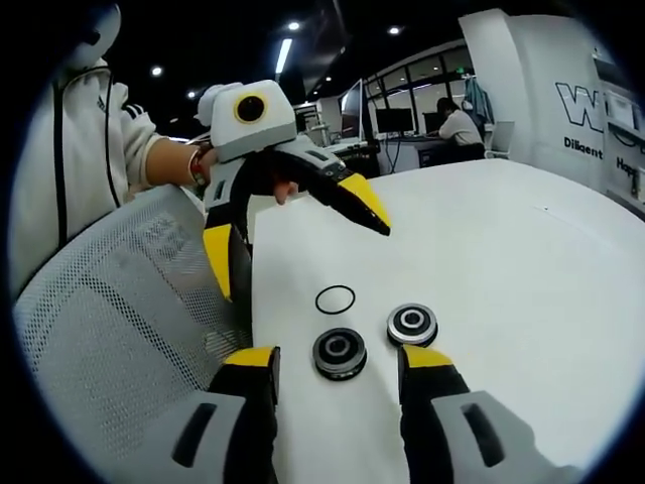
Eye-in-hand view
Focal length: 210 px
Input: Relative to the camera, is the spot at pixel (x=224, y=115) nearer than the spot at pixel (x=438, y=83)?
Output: yes
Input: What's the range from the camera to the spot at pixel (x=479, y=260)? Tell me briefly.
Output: Roughly 224 millimeters from the viewpoint.
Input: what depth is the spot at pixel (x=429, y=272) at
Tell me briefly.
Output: 230 millimeters, roughly.
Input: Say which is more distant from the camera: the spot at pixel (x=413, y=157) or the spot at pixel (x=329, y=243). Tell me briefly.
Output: The spot at pixel (x=413, y=157), I'd say.
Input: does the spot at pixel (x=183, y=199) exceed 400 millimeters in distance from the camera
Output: no
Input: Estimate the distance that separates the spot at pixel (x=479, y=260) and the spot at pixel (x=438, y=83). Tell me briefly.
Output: I get 4072 millimeters.
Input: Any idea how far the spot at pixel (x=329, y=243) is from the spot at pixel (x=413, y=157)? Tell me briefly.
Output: Roughly 1982 millimeters.
